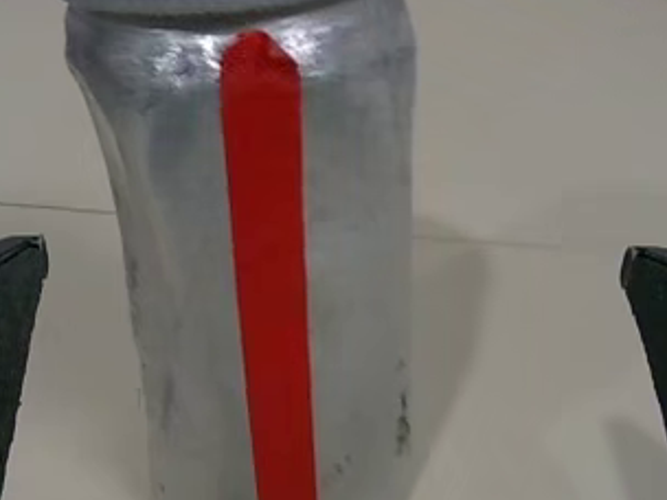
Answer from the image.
Find the distance between the jar at (266,279) and the camera. (Unit: cm) Reply in plain English.
=> Somewhere near 12.2 cm.
Can you estimate how far the jar at (266,279) is from pixel (3,362) in cm? Reply in plain English.
=> Approximately 4.4 cm.
Do you think pixel (196,172) or pixel (363,316) is closer to the camera? Reply in plain English.
=> Looks like pixel (196,172).
Pixel (393,246) vs pixel (154,53): is the first one nearer the camera? (Y/N)
=> N
the camera and pixel (306,167) more than 20 cm apart? (Y/N)
=> N
Between pixel (3,362) and pixel (483,382), which is at greater depth? Reply in plain English.
=> Pixel (483,382), it's more distant.
Can you estimate how far pixel (154,53) is from pixel (483,382) in cm? Reply in plain English.
=> My estimate is 11.2 cm.
Measure the straight-line distance from pixel (363,316) to pixel (306,167). (Unit: cm) Reply in plain English.
=> I get 3.0 cm.
